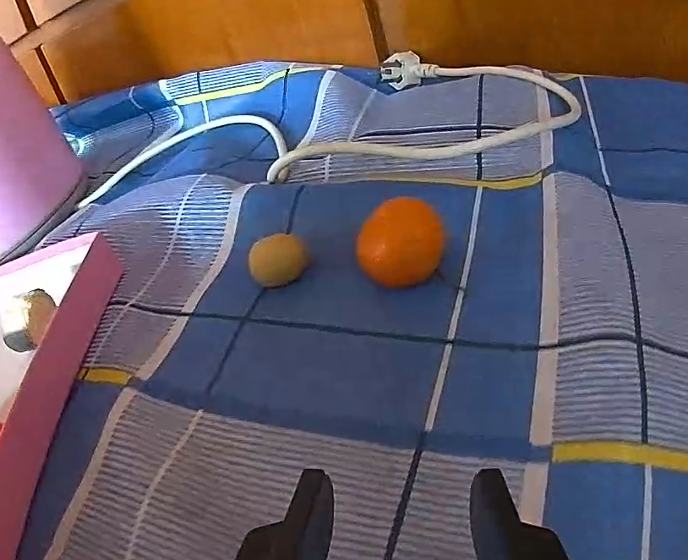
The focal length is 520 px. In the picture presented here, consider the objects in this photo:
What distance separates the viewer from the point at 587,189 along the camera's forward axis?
24.0 cm

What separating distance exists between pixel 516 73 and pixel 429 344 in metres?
0.226

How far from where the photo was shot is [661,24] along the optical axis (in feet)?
1.034

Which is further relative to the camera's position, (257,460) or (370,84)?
(370,84)

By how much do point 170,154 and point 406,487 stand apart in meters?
0.334

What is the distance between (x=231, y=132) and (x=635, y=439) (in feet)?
1.207

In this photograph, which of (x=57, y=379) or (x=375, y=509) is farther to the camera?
(x=57, y=379)

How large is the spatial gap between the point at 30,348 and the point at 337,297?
18.4 centimetres

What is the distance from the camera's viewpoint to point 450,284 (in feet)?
0.750

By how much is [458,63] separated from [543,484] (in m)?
0.351

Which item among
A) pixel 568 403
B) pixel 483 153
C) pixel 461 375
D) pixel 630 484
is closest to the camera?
pixel 630 484

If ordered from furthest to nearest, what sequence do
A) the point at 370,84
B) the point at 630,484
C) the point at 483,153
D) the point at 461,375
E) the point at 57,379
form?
1. the point at 370,84
2. the point at 483,153
3. the point at 57,379
4. the point at 461,375
5. the point at 630,484

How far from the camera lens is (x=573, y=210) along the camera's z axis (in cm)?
23.5

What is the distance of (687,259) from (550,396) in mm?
103

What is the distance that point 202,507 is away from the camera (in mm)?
171

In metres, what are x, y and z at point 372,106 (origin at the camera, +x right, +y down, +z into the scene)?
(0.019, -0.131, 0.378)

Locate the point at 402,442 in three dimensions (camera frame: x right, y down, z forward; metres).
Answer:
(0.020, 0.057, 0.175)

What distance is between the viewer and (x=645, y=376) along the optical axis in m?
0.165

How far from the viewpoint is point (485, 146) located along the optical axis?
0.248 m

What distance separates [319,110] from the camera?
38.1cm

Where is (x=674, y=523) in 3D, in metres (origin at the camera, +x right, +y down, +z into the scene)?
(0.102, 0.073, 0.124)

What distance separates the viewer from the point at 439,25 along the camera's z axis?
382 millimetres

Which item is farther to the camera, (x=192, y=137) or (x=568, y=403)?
(x=192, y=137)
